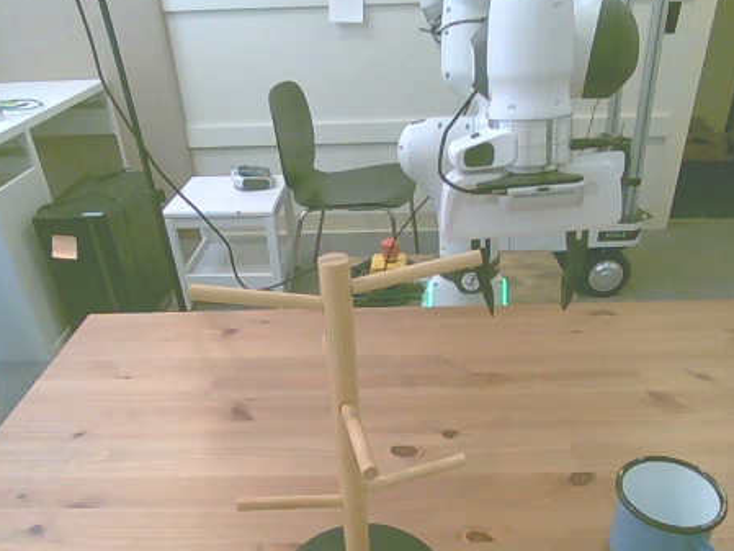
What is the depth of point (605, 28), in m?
0.676
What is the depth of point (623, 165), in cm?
69.3
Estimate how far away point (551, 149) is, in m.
0.650
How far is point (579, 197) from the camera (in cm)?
69.5
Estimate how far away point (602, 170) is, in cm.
68.2
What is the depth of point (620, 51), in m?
0.678
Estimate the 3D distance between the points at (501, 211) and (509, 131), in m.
0.087
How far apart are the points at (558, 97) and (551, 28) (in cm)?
6.2
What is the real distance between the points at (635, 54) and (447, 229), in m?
0.274
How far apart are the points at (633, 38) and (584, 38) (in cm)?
5.4
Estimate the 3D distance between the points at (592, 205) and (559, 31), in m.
0.181
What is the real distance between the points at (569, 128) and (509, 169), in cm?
7.1
